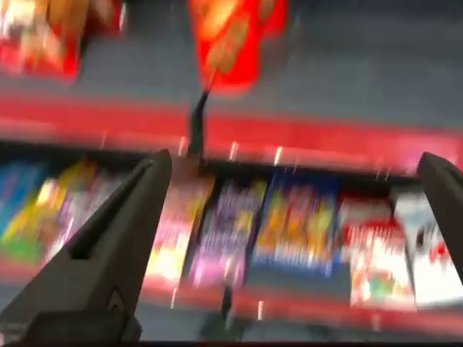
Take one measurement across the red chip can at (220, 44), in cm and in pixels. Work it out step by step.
True span ≈ 6.2 cm
Edges: (195, 44), (258, 44)
Apparent span = 258 − 195 = 63 px
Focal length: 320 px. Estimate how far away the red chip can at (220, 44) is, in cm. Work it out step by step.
Depth = focal length × true span / apparent span = 320 × 6.2 / 63 = 31.5 cm
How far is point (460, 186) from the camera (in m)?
0.105
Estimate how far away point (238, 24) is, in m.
0.296
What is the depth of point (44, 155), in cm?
85.9
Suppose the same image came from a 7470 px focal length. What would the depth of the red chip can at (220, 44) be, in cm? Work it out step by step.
Depth = focal length × true span / apparent span = 7470 × 6.2 / 63 = 735.1 cm
